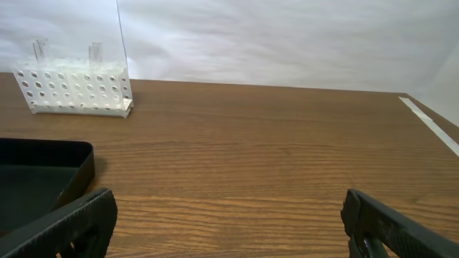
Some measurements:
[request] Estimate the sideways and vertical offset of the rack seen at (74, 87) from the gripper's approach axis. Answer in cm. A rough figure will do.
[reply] Left: 29cm / down: 6cm.
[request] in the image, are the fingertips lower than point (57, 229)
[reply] No.
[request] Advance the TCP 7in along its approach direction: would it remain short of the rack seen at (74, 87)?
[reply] Yes.
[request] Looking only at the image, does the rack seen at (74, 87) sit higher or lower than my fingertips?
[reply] Higher.
